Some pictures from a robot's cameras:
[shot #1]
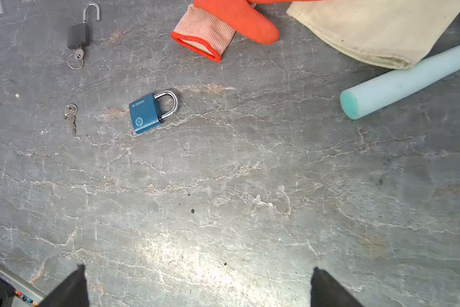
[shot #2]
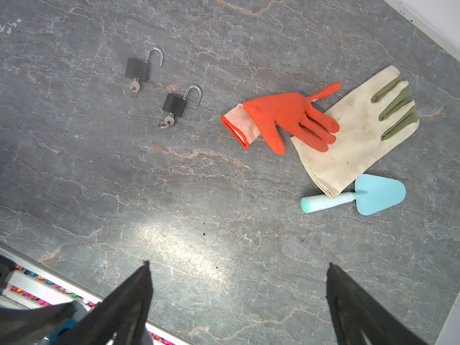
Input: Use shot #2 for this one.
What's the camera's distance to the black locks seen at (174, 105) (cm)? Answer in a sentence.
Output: From the lens, the black locks seen at (174, 105) are about 32.5 cm away.
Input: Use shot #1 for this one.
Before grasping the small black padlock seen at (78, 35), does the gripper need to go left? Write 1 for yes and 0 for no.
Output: 1
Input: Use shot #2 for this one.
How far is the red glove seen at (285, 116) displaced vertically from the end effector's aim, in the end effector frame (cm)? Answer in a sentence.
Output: The tool-frame vertical offset from the gripper line to the red glove seen at (285, 116) comes out to 1.0 cm up.
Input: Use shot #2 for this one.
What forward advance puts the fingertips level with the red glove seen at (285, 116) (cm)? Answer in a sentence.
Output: Looking down the gripper's axis, the fingertips are behind the red glove seen at (285, 116) by 26.6 cm.
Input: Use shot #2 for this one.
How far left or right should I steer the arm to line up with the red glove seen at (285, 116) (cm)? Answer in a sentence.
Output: The off-center distance of the red glove seen at (285, 116) from the gripper centerline is 8.3 cm right.
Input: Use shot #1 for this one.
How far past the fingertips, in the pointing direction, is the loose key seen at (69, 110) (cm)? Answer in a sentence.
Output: The approach depth from the fingertips to the loose key seen at (69, 110) is about 28.5 cm.
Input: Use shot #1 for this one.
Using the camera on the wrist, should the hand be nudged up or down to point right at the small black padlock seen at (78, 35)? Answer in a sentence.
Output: From the wrist cam's viewpoint, getting the tool on the small black padlock seen at (78, 35) means going up.
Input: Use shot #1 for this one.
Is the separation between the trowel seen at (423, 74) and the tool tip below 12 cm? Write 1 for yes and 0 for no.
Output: 0
